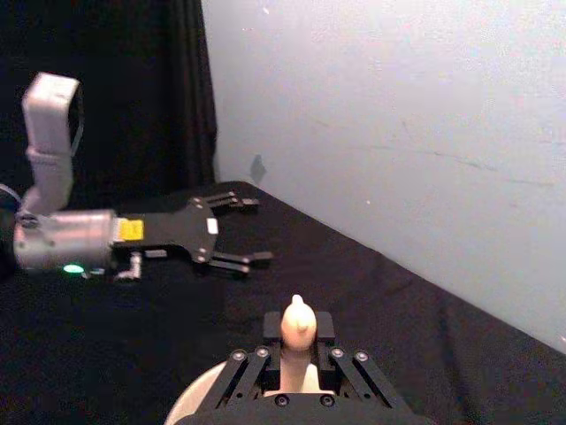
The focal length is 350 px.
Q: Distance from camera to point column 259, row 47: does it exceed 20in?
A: yes
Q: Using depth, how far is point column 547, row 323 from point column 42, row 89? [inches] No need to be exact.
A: 20in
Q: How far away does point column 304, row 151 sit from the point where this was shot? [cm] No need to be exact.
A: 66cm
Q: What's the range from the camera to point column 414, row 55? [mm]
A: 434mm
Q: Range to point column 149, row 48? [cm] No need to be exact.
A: 84cm
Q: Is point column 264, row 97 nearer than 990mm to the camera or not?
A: yes
